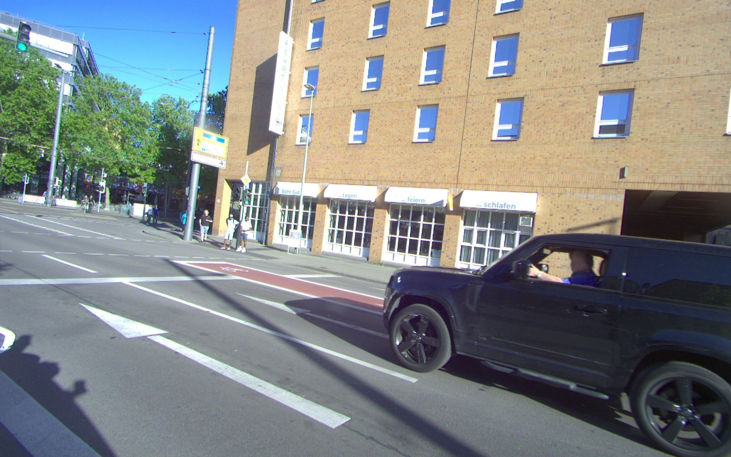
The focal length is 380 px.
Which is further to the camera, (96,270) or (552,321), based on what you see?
(96,270)

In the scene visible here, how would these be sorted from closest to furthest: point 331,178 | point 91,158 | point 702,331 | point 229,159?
point 702,331 < point 331,178 < point 229,159 < point 91,158

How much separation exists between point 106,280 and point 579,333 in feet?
27.5

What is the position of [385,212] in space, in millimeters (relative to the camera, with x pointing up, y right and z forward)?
(1281, 921, 19232)

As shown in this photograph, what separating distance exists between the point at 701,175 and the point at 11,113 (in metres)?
68.5

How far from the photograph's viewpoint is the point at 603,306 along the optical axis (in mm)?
3745

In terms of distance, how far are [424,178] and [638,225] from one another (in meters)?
18.2

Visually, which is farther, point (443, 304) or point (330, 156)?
point (330, 156)

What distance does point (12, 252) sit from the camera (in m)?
9.50

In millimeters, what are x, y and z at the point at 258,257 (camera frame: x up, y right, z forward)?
(-854, -5072, 17543)

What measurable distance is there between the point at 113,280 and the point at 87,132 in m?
59.7

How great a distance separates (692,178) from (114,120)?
6574cm

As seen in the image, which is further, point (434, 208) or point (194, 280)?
point (434, 208)

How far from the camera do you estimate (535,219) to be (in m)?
15.7

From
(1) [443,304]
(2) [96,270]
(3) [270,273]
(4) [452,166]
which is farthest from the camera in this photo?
(4) [452,166]

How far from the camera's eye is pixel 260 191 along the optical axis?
24.6 m

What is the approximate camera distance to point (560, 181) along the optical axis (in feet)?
49.7

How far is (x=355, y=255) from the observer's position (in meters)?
20.3

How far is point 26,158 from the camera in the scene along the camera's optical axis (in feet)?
175

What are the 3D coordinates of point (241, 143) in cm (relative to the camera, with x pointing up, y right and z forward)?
(615, -846, 2533)

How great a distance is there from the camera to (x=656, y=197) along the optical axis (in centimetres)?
1512

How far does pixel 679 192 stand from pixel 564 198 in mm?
3795

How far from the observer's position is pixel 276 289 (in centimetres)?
935
